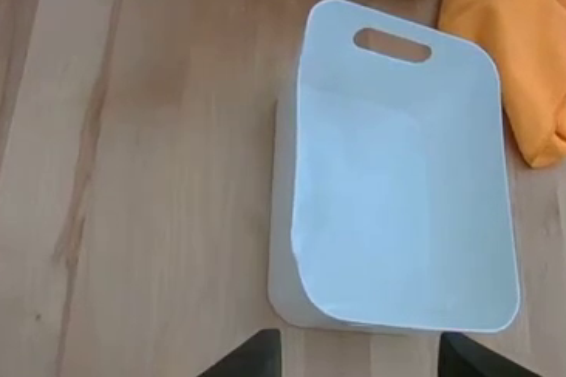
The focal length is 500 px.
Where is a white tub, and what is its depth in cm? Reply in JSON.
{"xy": [399, 184], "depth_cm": 37.9}
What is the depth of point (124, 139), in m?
0.31
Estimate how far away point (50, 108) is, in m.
0.30
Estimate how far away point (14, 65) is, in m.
0.30
